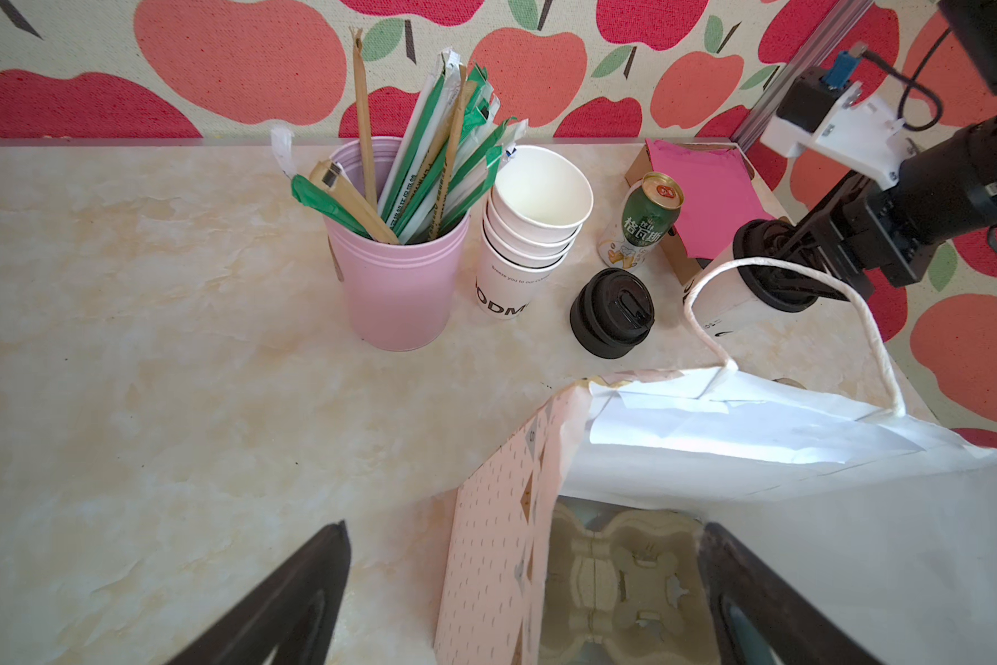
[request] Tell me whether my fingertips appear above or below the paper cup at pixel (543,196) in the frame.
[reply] Below
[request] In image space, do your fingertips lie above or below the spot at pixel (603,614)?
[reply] Above
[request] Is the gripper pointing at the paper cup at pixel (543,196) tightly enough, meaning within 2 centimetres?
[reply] No
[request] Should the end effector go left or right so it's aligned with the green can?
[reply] Right
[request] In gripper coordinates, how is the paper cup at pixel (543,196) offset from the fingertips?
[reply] 2.4 centimetres right / 3.3 centimetres up / 29.9 centimetres forward
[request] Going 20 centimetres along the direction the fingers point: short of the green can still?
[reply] Yes
